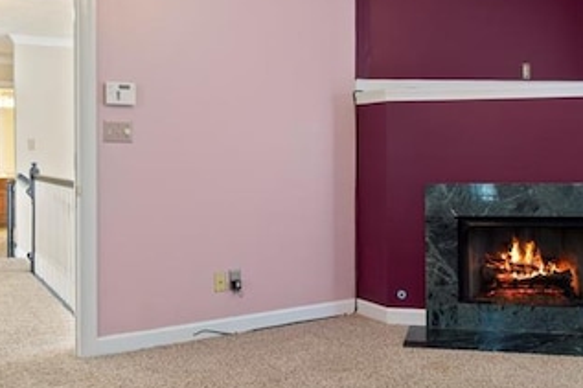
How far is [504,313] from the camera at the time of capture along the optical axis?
400 centimetres

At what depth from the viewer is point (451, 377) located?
3271 mm

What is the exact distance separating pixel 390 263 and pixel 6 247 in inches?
213

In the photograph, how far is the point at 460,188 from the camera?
160 inches

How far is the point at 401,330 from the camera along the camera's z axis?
415 centimetres

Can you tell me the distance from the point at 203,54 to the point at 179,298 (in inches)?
58.4

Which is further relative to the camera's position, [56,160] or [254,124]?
[56,160]

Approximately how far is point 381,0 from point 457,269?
1944 millimetres

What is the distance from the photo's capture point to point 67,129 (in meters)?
7.68

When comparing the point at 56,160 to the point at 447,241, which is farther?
the point at 56,160

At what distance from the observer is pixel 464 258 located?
4.15m

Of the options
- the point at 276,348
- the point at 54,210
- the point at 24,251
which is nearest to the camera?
the point at 276,348

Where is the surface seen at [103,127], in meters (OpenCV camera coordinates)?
(-1.05, -0.38, 3.84)

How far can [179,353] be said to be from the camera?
384 centimetres

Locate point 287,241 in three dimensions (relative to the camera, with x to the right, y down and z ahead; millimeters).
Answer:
(-14, 307, 4424)

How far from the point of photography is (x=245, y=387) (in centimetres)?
327

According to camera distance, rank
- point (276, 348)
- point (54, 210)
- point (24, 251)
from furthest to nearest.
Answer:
point (24, 251) → point (54, 210) → point (276, 348)

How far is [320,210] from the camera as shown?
178 inches

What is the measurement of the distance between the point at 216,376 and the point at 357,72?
2249 millimetres

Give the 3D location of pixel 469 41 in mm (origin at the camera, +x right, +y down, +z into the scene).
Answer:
(1299, -1109, 4627)

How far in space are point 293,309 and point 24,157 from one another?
478cm

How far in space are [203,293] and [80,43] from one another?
164cm

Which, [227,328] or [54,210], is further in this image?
[54,210]
